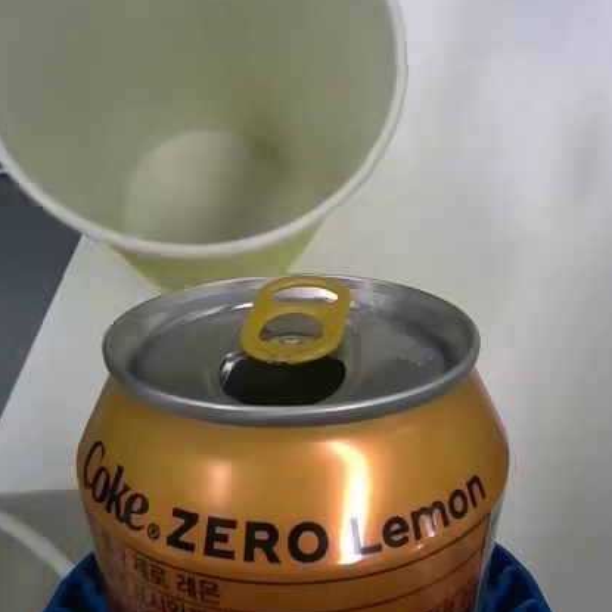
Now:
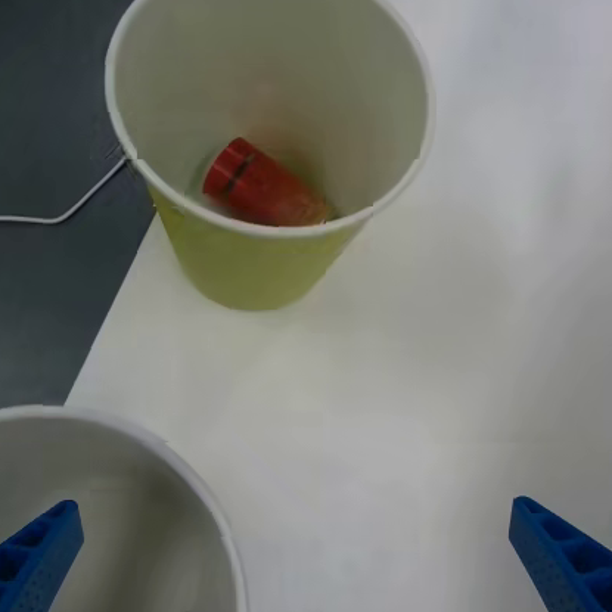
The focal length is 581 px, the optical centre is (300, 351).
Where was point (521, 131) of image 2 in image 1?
[540, 75]
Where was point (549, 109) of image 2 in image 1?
[576, 46]
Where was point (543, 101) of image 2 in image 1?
[569, 35]
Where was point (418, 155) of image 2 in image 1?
[377, 137]
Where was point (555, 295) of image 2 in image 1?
[570, 276]
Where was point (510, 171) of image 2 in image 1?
[525, 125]
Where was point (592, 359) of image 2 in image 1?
[610, 351]
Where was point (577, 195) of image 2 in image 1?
[604, 153]
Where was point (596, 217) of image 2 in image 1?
out of view
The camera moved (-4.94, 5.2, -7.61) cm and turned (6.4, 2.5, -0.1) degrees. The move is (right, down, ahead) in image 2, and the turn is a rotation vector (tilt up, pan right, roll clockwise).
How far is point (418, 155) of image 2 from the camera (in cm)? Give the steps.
Same point in image 1: (377, 137)
Lens distortion: small
Corrected for the turn = (377, 137) rotated by (-6.4, -2.5, 0.1) degrees = (349, 209)
Shift in x = 349 - 418 = -69 px
Pixels from centre = 349 - 300 = 49 px
Depth = (focal length × move right - pixels from centre × move ahead) / shift = (581 × (-4.94) - 49 × (-7.61)) / (-69) = (-2870.14 - (-372.89)) / (-69) = -2497.25 / (-69) = 36.2 cm
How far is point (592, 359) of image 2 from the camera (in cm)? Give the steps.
Same point in image 1: (610, 351)
Lens distortion: small
Corrected for the turn = (610, 351) rotated by (-6.4, -2.5, 0.1) degrees = (580, 416)
Shift in y = 416 - 359 = 57 px
Pixels from centre = 416 - 351 = 65 px
Depth = (focal length × move down - pixels from centre × move ahead) / shift = (581 × 5.2 - 65 × (-7.61)) / 57 = (3021.2 - (-494.65)) / 57 = 3515.85 / 57 = 61.7 cm
